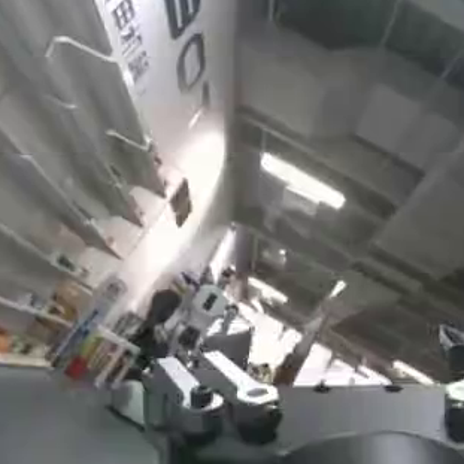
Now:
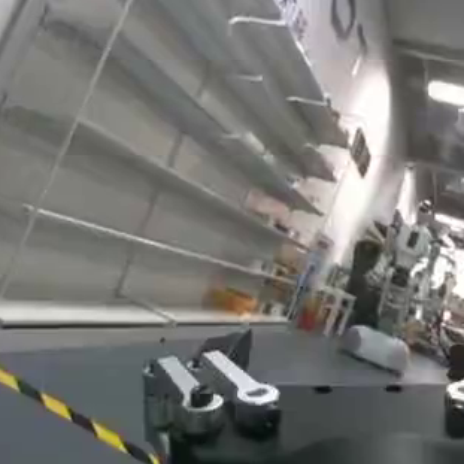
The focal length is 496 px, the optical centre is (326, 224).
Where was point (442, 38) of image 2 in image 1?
[282, 117]
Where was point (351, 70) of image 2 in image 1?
[188, 122]
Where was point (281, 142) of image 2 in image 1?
[87, 174]
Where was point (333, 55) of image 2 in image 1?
[172, 103]
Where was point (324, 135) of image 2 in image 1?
[141, 177]
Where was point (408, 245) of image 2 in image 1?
[203, 306]
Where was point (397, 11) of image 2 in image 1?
[247, 81]
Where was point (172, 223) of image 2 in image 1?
out of view
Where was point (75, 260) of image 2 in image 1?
out of view
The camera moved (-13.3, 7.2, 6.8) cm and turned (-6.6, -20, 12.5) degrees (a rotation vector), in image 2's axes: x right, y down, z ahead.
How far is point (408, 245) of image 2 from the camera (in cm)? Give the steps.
Same point in image 1: (203, 306)
Lens distortion: small
With the camera's turn undone = (203, 306) rotated by (6.6, 20, -12.5) degrees = (392, 252)
Shift in x = 392 − 408 = -16 px
Pixels from centre = 392 − 326 = 66 px
Depth = (focal length × move right − pixels from centre × move ahead) ÷ shift = (496 × (-13.3) − 66 × 6.8) ÷ (-16) = (-6596.8 − 448.8) ÷ (-16) = -7045.6 ÷ (-16) = 440.4 cm
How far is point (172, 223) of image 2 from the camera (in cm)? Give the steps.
Same point in image 1: out of view, so can't triangulate
Depth ≈ 251.0 cm
